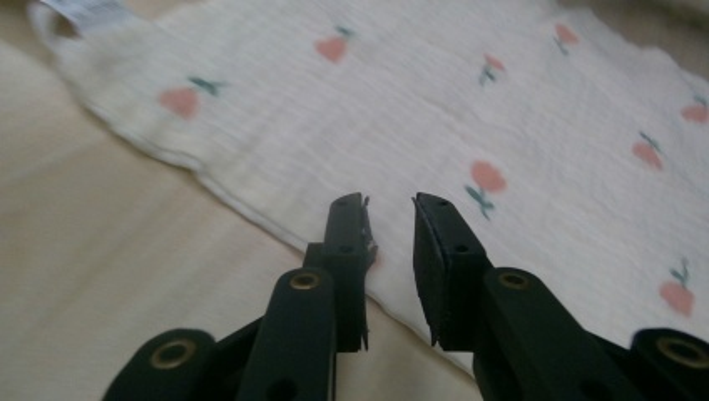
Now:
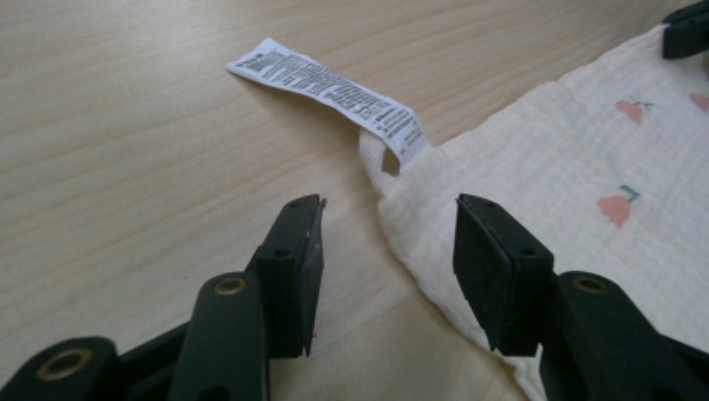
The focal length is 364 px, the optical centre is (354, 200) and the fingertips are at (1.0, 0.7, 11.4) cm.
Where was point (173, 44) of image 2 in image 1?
out of view
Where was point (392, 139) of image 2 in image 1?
[65, 6]
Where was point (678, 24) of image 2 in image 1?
out of view
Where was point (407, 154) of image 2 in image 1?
[90, 20]
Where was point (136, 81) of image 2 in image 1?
out of view
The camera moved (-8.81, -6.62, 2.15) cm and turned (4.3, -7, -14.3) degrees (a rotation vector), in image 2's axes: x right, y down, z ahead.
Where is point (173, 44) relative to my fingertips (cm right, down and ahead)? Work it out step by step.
Match in image 1: out of view, so can't triangulate
Depth ≈ 15.3 cm
Right of the camera ≈ -7.7 cm
Down from the camera ≈ -6.7 cm
From the fingertips = (right, down, depth) − fingertips = (-7.7, -6.7, 15.3) − (1.0, 0.7, 11.4) = (-8.7, -7.4, 3.9) cm
Between the fingers? no
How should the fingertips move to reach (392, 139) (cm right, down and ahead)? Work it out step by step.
Match in image 1: (65, 6)
Lens distortion: small
Without the rotation = (65, 6) rotated by (-4.3, 7, 14.3) degrees = (186, 0)
Parallax in x = 186 − 392 = -206 px
Pixels from centre = 186 − 354 = -168 px
Depth = (focal length × move right − pixels from centre × move ahead) / parallax = (364 × (-8.81) − (-168) × 2.15) / (-206) = (-3206.84 − (-361.2)) / (-206) = -2845.64 / (-206) = 13.8 cm
Right of the camera = (x − centre x) × depth / focal length = (392 − 354) × 13.8 / 364 = 1.4 cm
Down from the camera = (y − centre y) × depth / focal length = (139 − 200) × 13.8 / 364 = -2.3 cm
From the fingertips = (right, down, depth) − fingertips = (1.4, -2.3, 13.8) − (1.0, 0.7, 11.4) = (0.4, -3.0, 2.4) cm
Between the fingers? no
